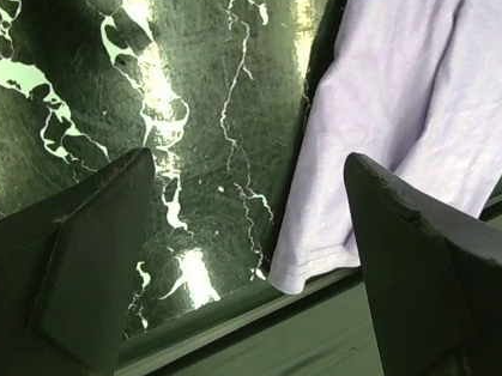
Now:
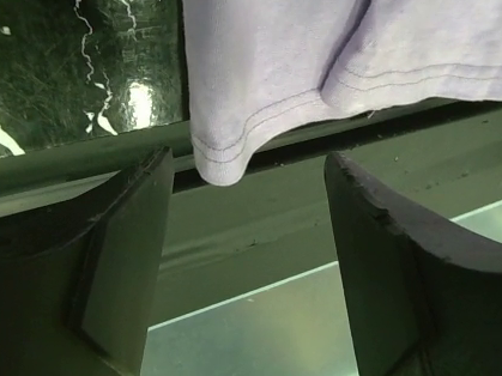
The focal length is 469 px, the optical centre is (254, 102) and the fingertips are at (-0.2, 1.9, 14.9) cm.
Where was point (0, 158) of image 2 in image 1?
[208, 304]
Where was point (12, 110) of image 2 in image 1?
[216, 274]
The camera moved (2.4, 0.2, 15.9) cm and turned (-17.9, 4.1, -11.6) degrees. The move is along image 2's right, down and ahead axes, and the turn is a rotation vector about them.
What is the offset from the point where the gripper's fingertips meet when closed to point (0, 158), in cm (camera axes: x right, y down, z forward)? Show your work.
In image 1: (208, 304)
Lens distortion: small
With the camera's turn undone = (208, 304) rotated by (17.9, -4.1, 11.6) degrees = (155, 133)
Disparity in x = 155 - 0 = 155 px
Pixels from centre = 155 - 254 = -99 px
Depth = (focal length × move right - pixels from centre × move ahead) / disparity = (469 × 2.4 - (-99) × 15.9) / 155 = (1125.6 - (-1574.1)) / 155 = 2699.7 / 155 = 17.4 cm
Right of the camera = (x - centre x) × depth / focal length = (0 - 254) × 17.4 / 469 = -9.4 cm
Down from the camera = (y - centre y) × depth / focal length = (158 - 102) × 17.4 / 469 = 2.1 cm
From the fingertips = (right, down, depth) - fingertips = (-9.4, 2.1, 17.4) - (-0.2, 1.9, 14.9) = (-9.2, 0.2, 2.5) cm
Between the fingers? no
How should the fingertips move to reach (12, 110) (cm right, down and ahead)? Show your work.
In image 1: (216, 274)
Lens distortion: small
With the camera's turn undone = (216, 274) rotated by (17.9, -4.1, 11.6) degrees = (167, 108)
Disparity in x = 167 - 12 = 155 px
Pixels from centre = 167 - 254 = -87 px
Depth = (focal length × move right - pixels from centre × move ahead) / disparity = (469 × 2.4 - (-87) × 15.9) / 155 = (1125.6 - (-1383.3)) / 155 = 2508.9 / 155 = 16.2 cm
Right of the camera = (x - centre x) × depth / focal length = (12 - 254) × 16.2 / 469 = -8.4 cm
Down from the camera = (y - centre y) × depth / focal length = (110 - 102) × 16.2 / 469 = 0.3 cm
From the fingertips = (right, down, depth) - fingertips = (-8.4, 0.3, 16.2) - (-0.2, 1.9, 14.9) = (-8.2, -1.6, 1.3) cm
Between the fingers? no
